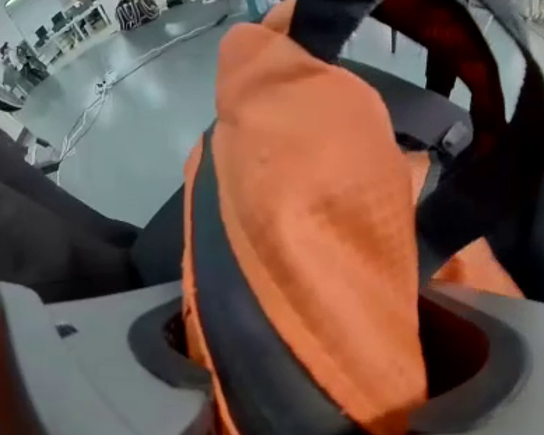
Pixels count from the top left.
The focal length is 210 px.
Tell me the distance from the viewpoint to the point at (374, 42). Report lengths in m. 0.942 m
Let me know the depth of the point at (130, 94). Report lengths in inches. 52.7 in
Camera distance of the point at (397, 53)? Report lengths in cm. 87.1 cm
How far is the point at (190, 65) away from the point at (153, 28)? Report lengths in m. 1.580 m
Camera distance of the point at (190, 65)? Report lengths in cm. 126.7 cm
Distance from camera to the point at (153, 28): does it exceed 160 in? no
